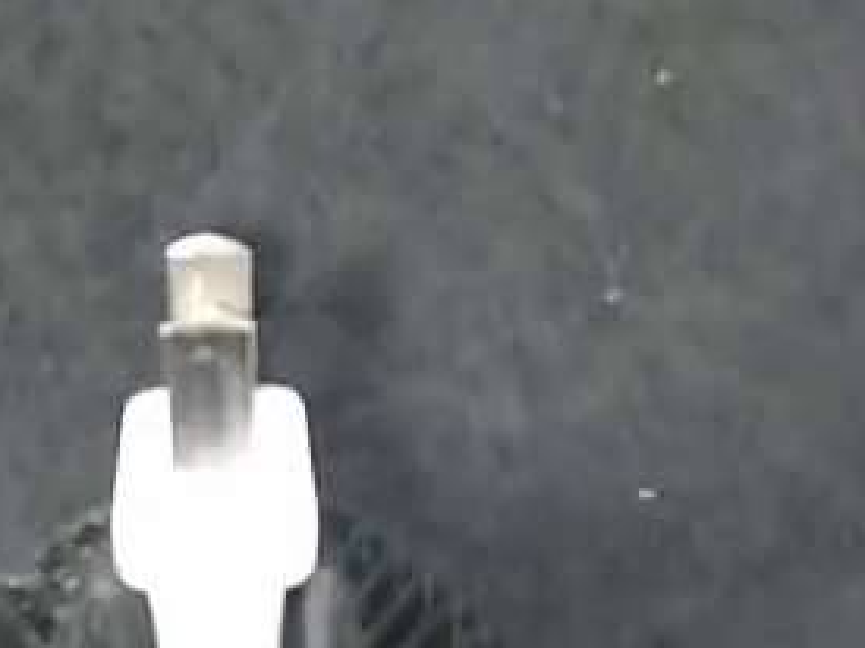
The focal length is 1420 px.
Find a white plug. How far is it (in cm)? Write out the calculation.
Position in the image: (215, 479)
Endpoints: (112, 535), (316, 555)
Apparent size = sqrt((316 - 112)^2 + (555 - 535)^2) = 205 px
Physical size: about 1.6 cm
Distance from the camera = focal length * physical size / apparent size = 1420 * 1.6 / 205 = 11.1 cm
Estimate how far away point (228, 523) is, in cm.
10.7
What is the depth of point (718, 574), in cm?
12.2
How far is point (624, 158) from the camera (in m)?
0.111
